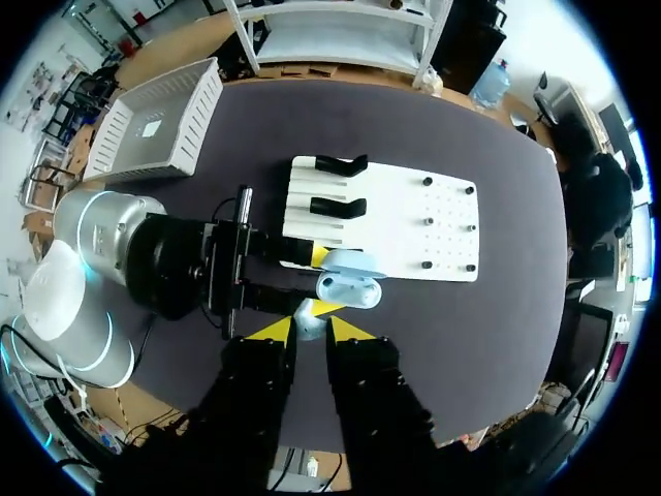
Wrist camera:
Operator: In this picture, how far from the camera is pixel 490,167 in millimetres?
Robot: Pixel 490,167 sits about 292mm away.
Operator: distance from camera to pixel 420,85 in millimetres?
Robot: I'd say 1082mm.
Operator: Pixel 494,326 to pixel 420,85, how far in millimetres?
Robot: Just about 1515mm.
